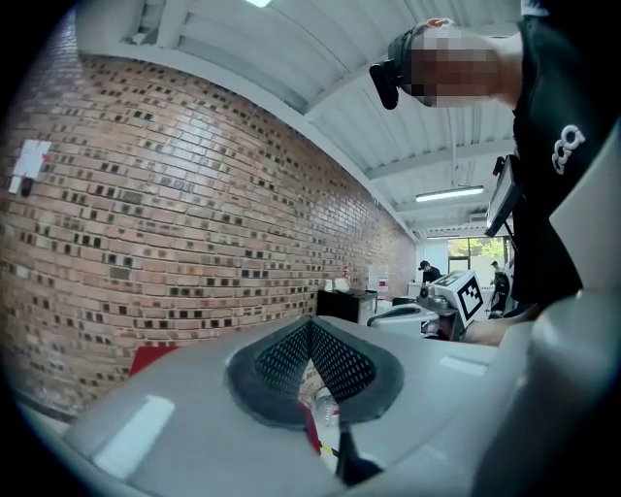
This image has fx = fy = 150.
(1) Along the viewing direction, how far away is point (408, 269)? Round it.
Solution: 439 centimeters.
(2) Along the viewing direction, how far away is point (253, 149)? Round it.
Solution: 91 centimeters.
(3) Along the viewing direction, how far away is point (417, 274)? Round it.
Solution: 492 centimeters.
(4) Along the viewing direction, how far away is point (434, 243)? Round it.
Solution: 477 centimeters.
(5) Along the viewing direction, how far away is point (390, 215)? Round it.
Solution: 310 centimeters.
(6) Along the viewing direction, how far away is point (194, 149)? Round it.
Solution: 64 centimeters.
